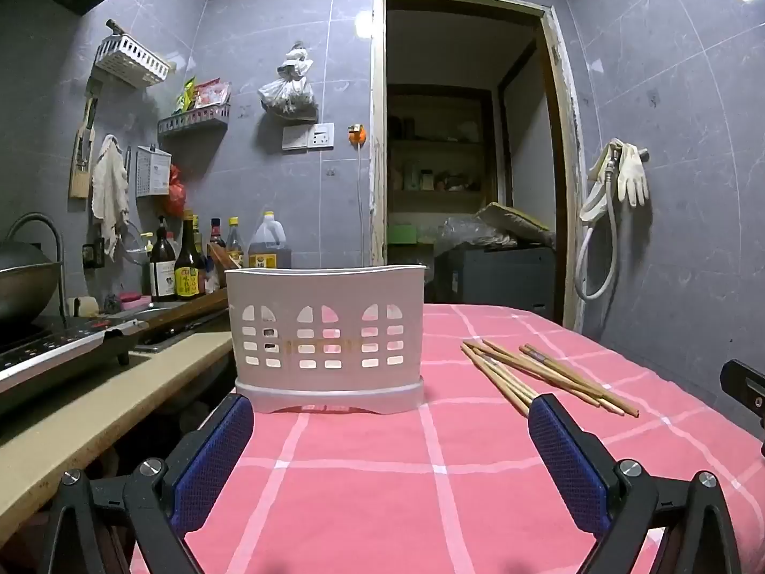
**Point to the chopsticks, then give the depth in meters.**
(547,379), 0.334 meters

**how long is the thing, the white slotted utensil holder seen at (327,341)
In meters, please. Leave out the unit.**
0.174

